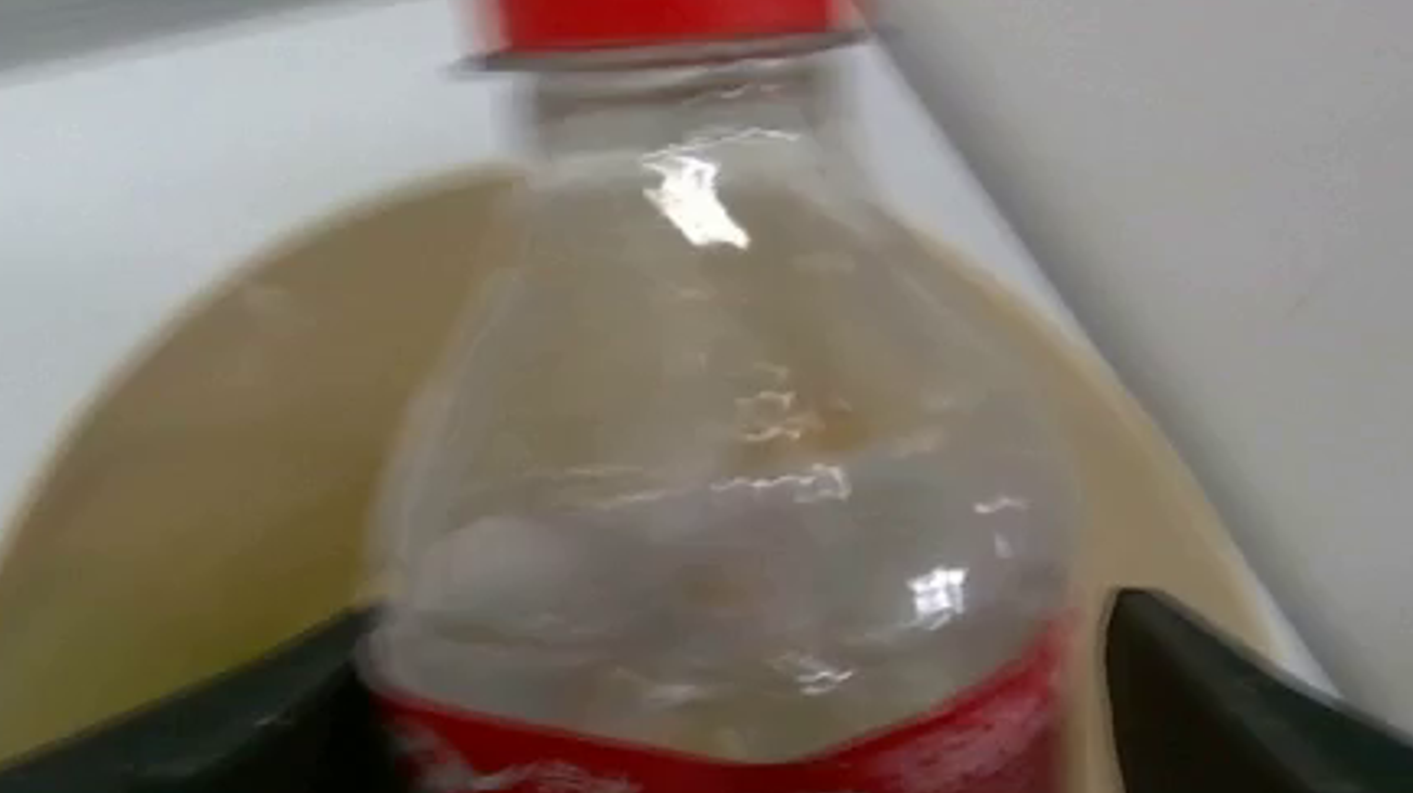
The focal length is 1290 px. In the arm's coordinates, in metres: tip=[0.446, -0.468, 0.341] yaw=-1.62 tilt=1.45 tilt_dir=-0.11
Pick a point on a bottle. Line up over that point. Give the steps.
Bottle: at (719, 644)
Spot straight below the gripper: (786, 605)
Gap right in the image ≈ -0.020 m
Gap up in the image ≈ -0.022 m
Image right, in the arm's axes = (cos(yaw), sin(yaw)) = (cos(-1.62), sin(-1.62)) = (-0.049, -0.999)
Image up, in the arm's axes = (-sin(yaw), cos(yaw)) = (0.999, -0.049)
Move = gap right × image right + gap up × image up = -0.020 × (-0.049, -0.999) + (-0.022) × (0.999, -0.049) = (-0.021, 0.021) m
New position = tip + move = (0.446, -0.468) + (-0.021, 0.021) = (0.425, -0.447) m
Length of the move = √((-0.021)² + 0.021²) = 0.030 m
Lined up before moving (within 0.02 m)? 0.030 ≥ 0.02, so no
